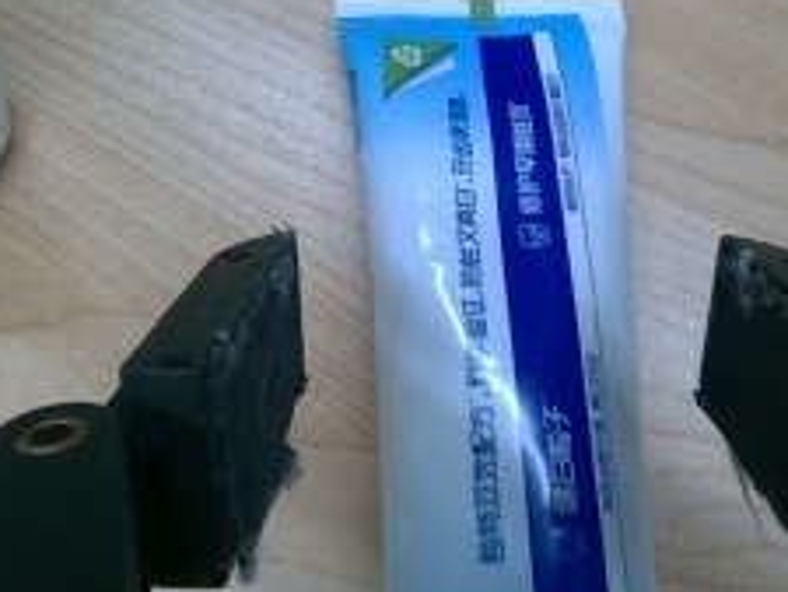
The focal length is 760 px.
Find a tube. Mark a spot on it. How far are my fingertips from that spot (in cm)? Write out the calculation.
Where the fingertips would meet: at (503, 310), depth ≈ 11.2 cm
Tube: at (509, 355), depth ≈ 11.5 cm
Ahead = object depth - fingertip depth = 11.5 - 11.2 = 0.3 cm
Right of the fingertips ≈ 0.1 cm
Down from the fingertips ≈ 0.7 cm
Straight-line distance = sqrt(ahead^2 + right^2 + down^2) = sqrt(0.3^2 + 0.1^2 + 0.7^2) = 0.8 cm
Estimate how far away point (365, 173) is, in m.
0.134
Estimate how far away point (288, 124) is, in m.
0.152
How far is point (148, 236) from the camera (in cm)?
14.4
